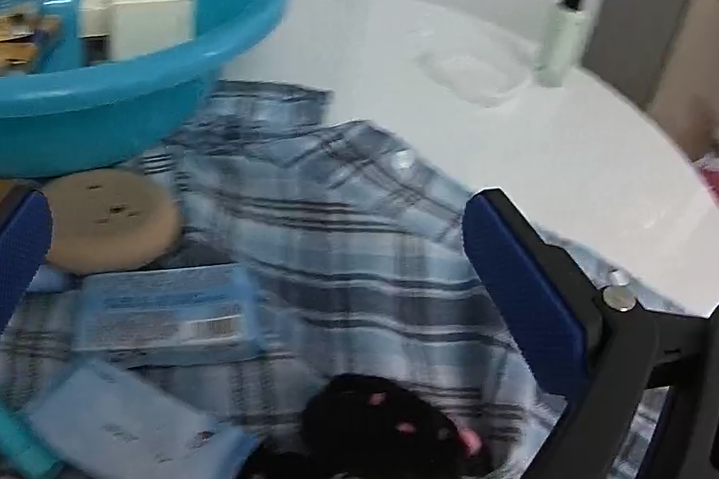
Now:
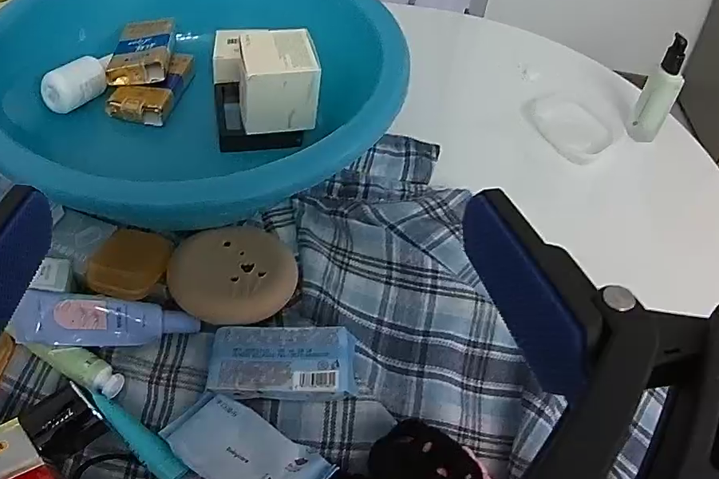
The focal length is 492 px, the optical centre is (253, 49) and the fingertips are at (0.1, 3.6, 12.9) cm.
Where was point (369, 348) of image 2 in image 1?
[277, 297]
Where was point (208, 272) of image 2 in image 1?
[72, 216]
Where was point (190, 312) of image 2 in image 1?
[53, 262]
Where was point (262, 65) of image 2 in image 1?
out of view
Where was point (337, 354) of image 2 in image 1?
[236, 295]
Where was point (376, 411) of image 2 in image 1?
[298, 372]
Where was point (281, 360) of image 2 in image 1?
[165, 309]
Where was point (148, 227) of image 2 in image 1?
[4, 173]
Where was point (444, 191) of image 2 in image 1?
[340, 125]
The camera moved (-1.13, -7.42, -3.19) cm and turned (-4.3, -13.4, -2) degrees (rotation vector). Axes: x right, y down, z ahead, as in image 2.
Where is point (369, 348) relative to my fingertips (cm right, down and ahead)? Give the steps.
In image 1: (277, 297)
Lens distortion: too large to triangulate
Depth ≈ 25.3 cm
Right of the camera ≈ 7.1 cm
Down from the camera ≈ 18.2 cm
From the fingertips = (right, down, depth) - fingertips = (7.1, 18.2, 25.3) - (0.1, 3.6, 12.9) = (7.0, 14.6, 12.4) cm
Between the fingers? no
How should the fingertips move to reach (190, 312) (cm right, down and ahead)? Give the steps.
In image 1: (53, 262)
Lens distortion: too large to triangulate
Depth ≈ 26.2 cm
Right of the camera ≈ -3.8 cm
Down from the camera ≈ 15.7 cm
From the fingertips = (right, down, depth) - fingertips = (-3.8, 15.7, 26.2) - (0.1, 3.6, 12.9) = (-3.9, 12.1, 13.3) cm
Between the fingers? no
